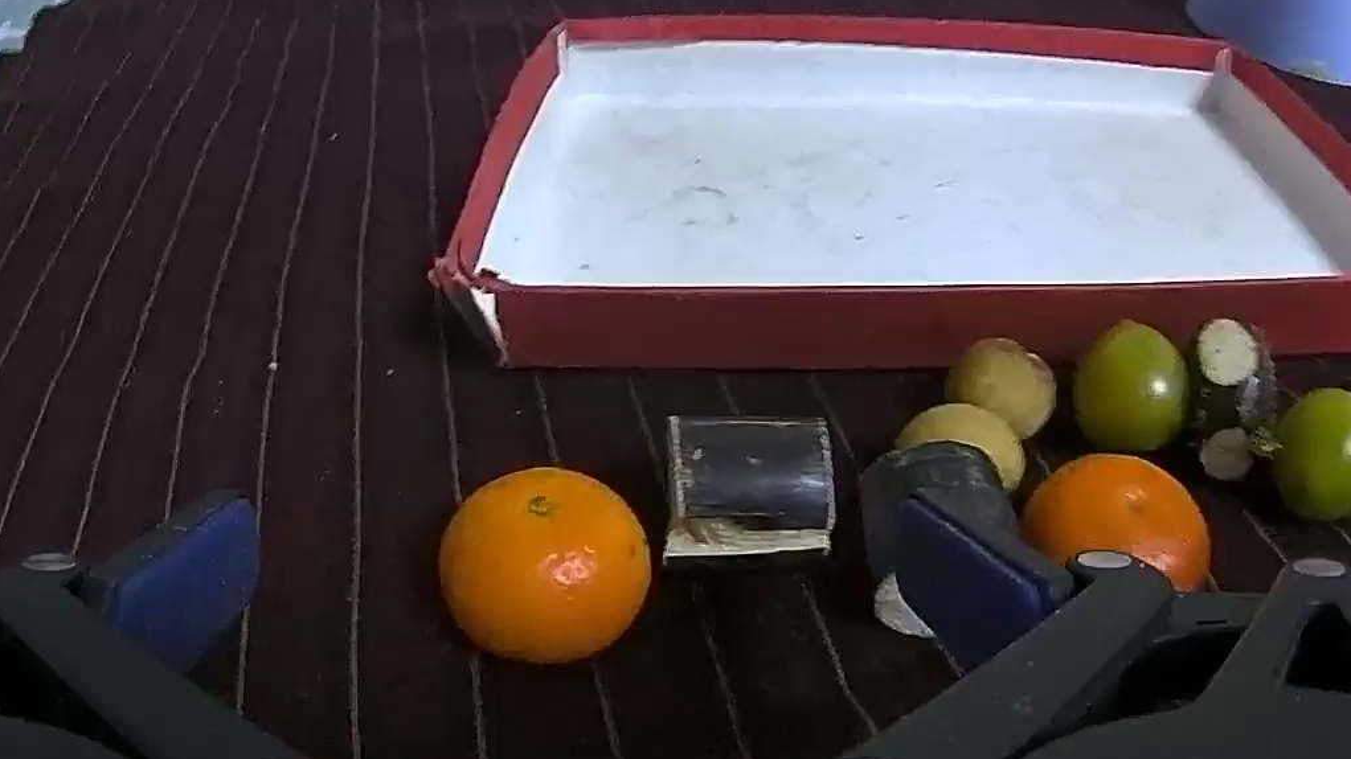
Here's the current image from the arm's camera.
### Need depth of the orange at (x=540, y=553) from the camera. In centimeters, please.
approx. 18.1 cm

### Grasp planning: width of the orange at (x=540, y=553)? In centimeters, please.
approx. 4.1 cm

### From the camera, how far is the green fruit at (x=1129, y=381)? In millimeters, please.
approx. 212 mm

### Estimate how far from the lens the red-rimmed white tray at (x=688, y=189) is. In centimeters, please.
approx. 34.9 cm

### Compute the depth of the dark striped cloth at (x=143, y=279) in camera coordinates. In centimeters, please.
approx. 31.9 cm

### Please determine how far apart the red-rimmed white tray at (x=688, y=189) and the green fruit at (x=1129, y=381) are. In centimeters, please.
approx. 17.5 cm

